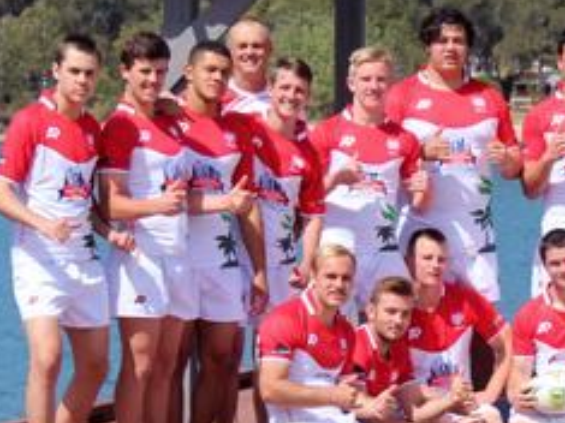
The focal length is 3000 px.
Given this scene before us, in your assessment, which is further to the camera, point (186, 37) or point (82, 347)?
point (186, 37)

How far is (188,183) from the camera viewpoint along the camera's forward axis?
12.0m

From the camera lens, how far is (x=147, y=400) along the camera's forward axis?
1212cm

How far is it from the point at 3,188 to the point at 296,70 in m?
1.57

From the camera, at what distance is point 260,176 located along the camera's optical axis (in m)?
12.4

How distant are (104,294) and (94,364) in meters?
0.30

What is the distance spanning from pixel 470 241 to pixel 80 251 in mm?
2055

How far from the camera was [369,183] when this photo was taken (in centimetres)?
1276

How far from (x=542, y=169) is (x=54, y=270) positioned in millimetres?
2426

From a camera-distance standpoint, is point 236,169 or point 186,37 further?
point 186,37

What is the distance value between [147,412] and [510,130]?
2.07 meters

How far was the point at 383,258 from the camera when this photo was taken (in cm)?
1287

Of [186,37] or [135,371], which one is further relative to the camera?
[186,37]

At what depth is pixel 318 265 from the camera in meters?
11.7

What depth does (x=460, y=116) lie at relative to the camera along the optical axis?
1287 cm

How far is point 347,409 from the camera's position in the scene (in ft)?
39.3

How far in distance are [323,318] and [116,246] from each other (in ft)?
2.83

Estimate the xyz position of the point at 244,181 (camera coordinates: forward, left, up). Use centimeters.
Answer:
(1219, 16, 12)

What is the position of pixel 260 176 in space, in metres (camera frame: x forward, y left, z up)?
(12.44, 0.09, 0.14)

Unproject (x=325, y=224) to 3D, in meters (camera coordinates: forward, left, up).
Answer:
(12.87, -0.19, -0.06)

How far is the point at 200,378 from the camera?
1257cm
